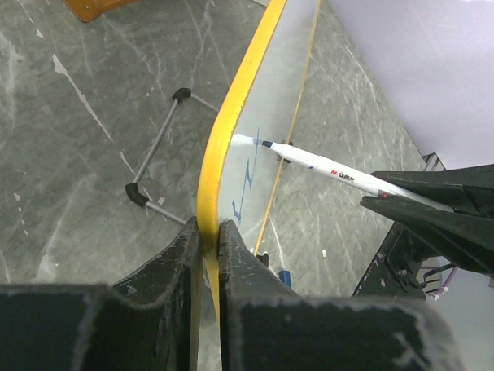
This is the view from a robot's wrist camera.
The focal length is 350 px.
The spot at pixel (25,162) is 0.0 cm above the table.
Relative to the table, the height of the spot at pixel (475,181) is 25.1 cm.
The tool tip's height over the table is 19.3 cm.
